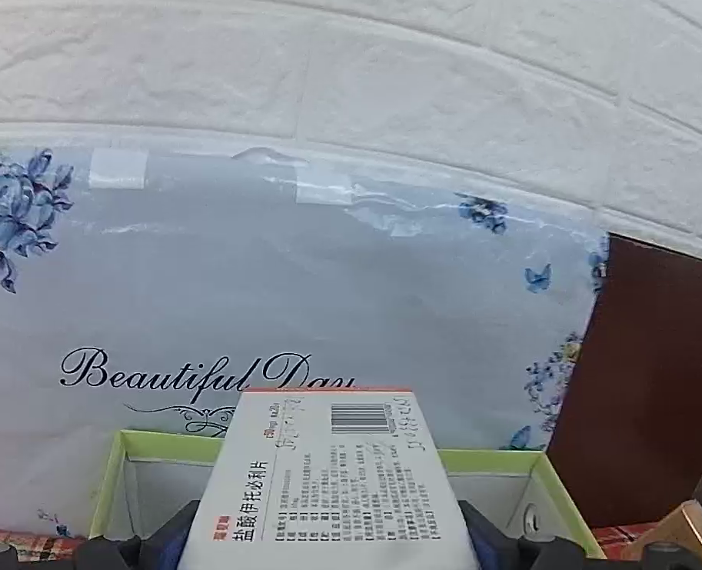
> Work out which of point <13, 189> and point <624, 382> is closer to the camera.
point <13, 189>
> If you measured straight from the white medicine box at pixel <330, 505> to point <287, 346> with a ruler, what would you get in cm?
About 19.1 centimetres, straight-line.
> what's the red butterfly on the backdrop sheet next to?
The butterfly on the sheet is blue, not red, and it's near some printed flowers.
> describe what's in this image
A gripper holds a white medicine box with Chinese text and a barcode over an open green-rimmed container, with a floral printed sheet and a white brick-patterned wall behind.
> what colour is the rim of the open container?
light green
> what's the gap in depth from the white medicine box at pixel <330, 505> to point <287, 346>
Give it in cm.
18.8 centimetres behind.
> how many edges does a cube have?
A cube has 12 edges.
